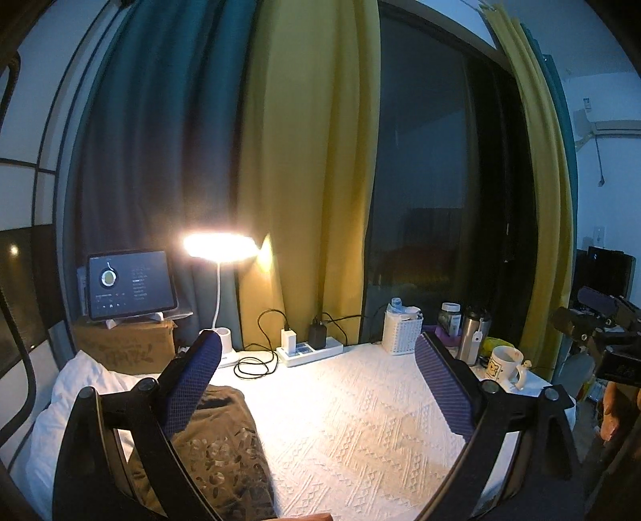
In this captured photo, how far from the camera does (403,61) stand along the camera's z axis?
2.163 feet

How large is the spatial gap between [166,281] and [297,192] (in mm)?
400

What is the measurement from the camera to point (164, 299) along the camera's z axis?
1.674 feet

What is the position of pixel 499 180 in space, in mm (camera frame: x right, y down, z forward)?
(795, -376, 825)

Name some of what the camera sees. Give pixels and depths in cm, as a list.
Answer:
- steel flask (472, 335): 54.4 cm
- white textured tablecloth (353, 408): 45.0 cm
- lit desk lamp (218, 248): 53.3 cm
- mug (504, 366): 44.2 cm
- tablet (130, 282): 46.7 cm
- brown patterned garment (222, 445): 28.7 cm

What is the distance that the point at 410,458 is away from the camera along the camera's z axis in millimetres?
301

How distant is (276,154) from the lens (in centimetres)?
53.2

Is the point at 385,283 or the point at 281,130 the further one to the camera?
the point at 385,283

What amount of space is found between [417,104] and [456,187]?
38.1 centimetres

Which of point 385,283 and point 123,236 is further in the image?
point 385,283

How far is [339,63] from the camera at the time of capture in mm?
526

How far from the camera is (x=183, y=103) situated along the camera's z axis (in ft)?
1.459

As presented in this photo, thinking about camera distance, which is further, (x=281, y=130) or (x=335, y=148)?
(x=335, y=148)

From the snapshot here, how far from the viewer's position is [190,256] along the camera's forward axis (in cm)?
55.2

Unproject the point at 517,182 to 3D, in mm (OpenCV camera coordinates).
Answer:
(885, -369, 785)

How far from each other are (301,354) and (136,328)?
43.0 cm

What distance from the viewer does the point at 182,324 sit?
0.585 meters

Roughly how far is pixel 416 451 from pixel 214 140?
77.4cm
